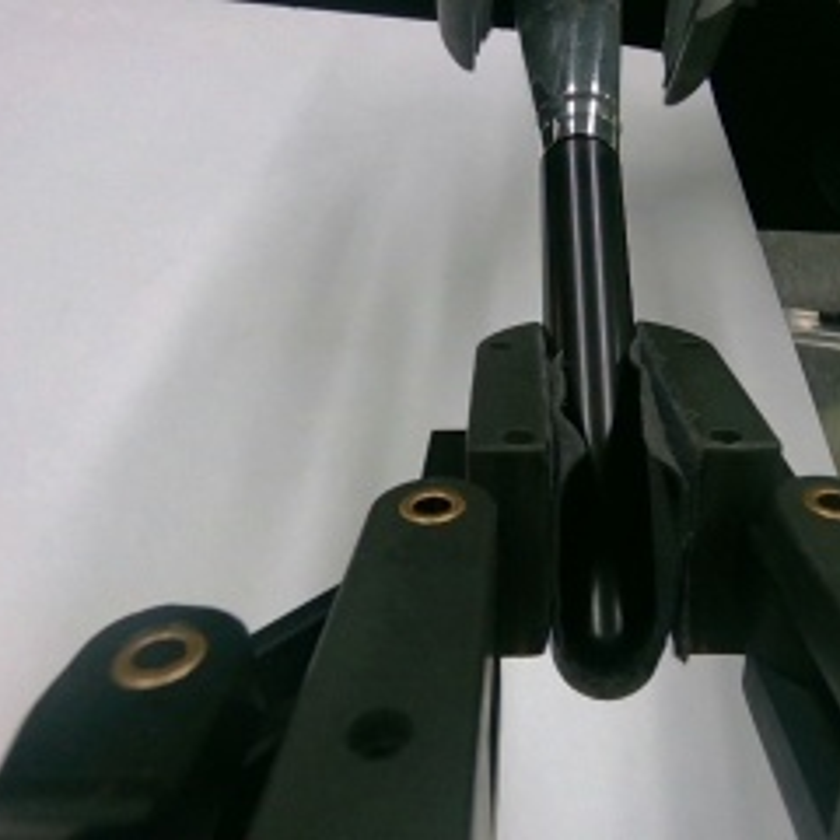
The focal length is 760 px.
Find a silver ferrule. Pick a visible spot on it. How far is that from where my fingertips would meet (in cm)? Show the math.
Where the fingertips would meet: pixel (604, 463), depth ≈ 11.2 cm
Silver ferrule: pixel (568, 113), depth ≈ 14.0 cm
Forward = object depth - fingertip depth = 14.0 - 11.2 = 2.8 cm
Right of the fingertips ≈ -0.4 cm
Down from the fingertips ≈ -6.3 cm
Total distance = √(forward² + right² + down²) = √(2.8² + (-0.4)² + (-6.3)²) = 6.9 cm
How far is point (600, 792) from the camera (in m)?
0.155
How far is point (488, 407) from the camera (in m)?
0.091
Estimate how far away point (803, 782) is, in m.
0.068
